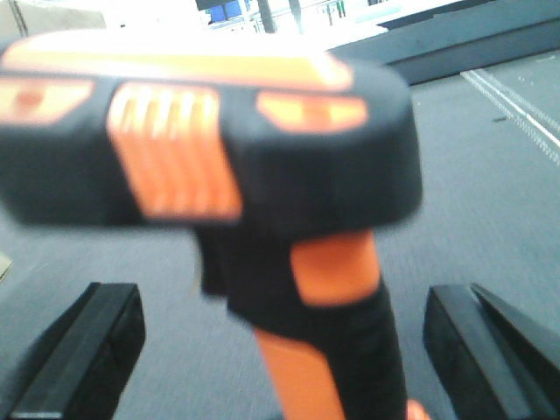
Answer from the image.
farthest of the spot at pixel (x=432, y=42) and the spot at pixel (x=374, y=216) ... The spot at pixel (x=432, y=42)
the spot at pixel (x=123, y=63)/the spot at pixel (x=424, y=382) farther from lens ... The spot at pixel (x=424, y=382)
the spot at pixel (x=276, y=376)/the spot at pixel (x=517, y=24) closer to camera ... The spot at pixel (x=276, y=376)
